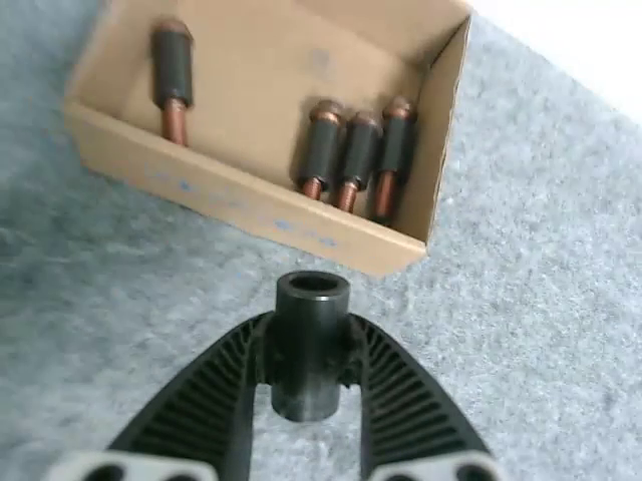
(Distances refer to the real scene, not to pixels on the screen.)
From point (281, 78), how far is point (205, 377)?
0.20 m

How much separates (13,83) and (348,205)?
0.17 meters

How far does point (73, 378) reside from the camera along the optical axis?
18.3 cm

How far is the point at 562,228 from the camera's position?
0.974 ft

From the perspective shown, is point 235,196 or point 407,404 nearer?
point 407,404

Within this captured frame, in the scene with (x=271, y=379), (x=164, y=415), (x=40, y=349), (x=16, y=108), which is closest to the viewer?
(x=164, y=415)

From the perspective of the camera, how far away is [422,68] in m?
0.29

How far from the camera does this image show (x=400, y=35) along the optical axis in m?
0.27

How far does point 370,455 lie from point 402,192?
0.18m

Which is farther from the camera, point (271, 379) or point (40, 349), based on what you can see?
point (40, 349)

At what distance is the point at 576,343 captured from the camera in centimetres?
27.2

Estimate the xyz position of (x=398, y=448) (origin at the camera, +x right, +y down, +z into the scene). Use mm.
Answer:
(12, 38, 83)

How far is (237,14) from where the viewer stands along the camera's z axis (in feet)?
0.84

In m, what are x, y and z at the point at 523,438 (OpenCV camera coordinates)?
(0.101, 0.105, 0.242)

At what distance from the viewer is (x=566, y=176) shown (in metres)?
0.31

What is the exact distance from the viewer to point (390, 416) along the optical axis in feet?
0.30

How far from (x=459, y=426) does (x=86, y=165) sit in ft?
0.63
